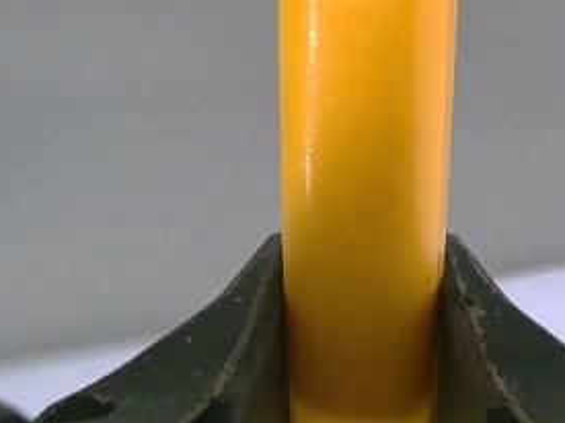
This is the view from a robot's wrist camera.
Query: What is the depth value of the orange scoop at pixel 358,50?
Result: It's about 9.4 cm away.
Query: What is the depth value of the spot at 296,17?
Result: It's about 9.6 cm away.
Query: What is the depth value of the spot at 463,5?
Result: It's about 30.7 cm away.
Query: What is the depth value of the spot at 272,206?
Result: It's about 42.0 cm away.
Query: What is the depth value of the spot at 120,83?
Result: It's about 31.8 cm away.
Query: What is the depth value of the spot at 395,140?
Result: It's about 9.9 cm away.
